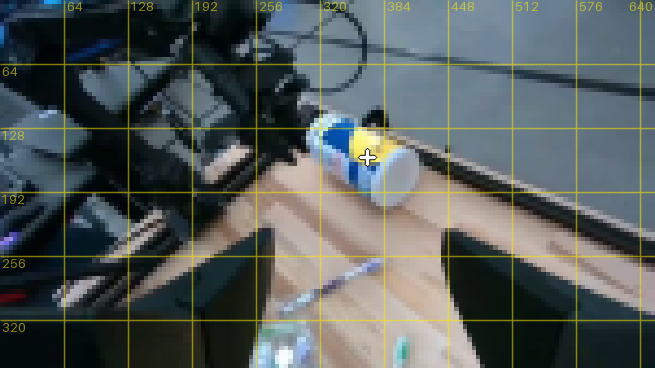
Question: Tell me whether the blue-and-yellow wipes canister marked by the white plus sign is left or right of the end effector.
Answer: Right, judging by the image.

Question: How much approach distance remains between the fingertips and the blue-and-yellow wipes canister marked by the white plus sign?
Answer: That'd be 427 mm.

